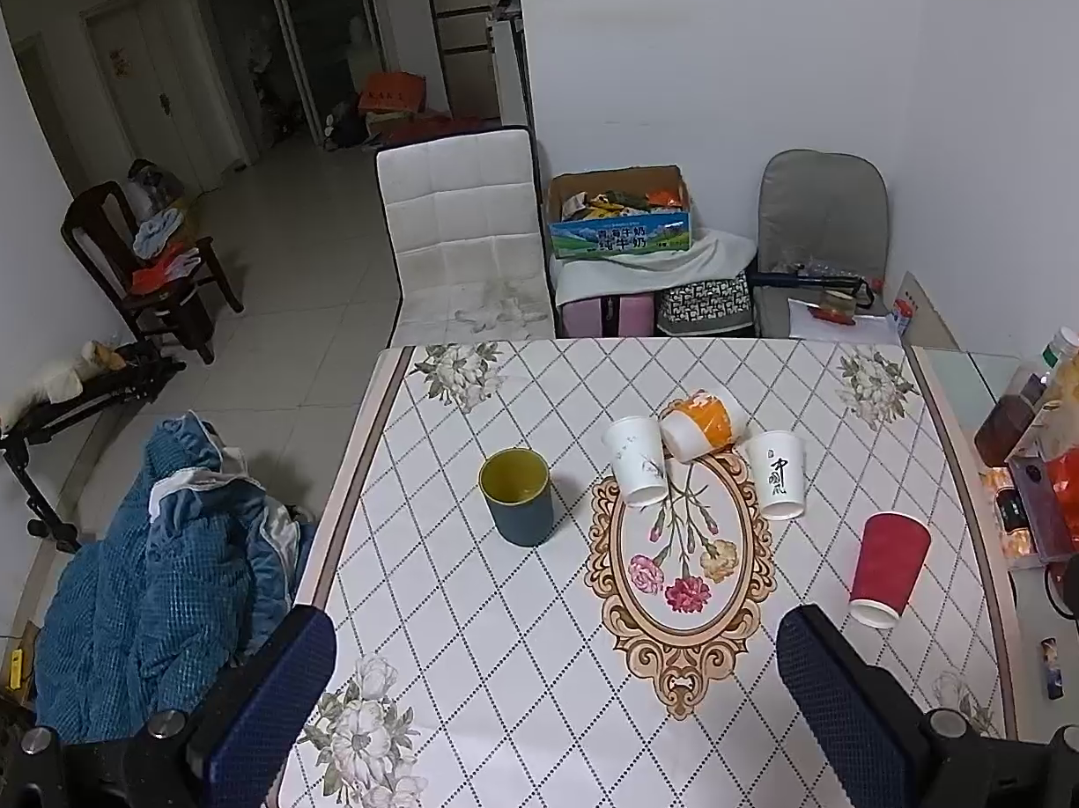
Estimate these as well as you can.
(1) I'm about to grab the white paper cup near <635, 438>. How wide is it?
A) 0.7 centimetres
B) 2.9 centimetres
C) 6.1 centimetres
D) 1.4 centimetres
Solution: C
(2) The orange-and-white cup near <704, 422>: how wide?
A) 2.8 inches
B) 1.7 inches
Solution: A
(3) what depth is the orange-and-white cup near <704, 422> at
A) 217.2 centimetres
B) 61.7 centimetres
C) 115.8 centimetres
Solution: B
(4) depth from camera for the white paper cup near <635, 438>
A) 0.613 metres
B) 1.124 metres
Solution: A
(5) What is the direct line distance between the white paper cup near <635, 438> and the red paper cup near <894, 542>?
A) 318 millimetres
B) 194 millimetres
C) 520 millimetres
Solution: A
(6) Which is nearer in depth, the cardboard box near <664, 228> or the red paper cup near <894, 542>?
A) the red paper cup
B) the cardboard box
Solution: A
